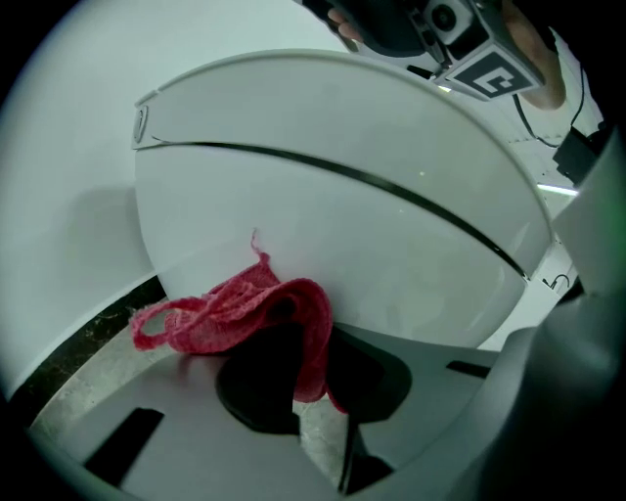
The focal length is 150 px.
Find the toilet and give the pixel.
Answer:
(342, 215)

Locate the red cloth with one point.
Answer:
(241, 316)

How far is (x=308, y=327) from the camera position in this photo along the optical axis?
0.315 feet
